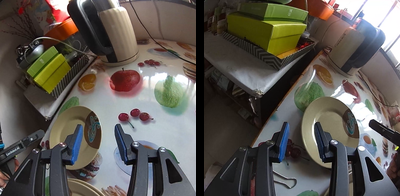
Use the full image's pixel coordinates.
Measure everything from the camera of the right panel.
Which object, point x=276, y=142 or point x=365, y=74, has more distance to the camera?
Point x=365, y=74.
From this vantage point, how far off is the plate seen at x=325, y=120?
17.8 cm.
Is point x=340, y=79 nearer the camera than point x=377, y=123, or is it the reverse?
Point x=377, y=123.
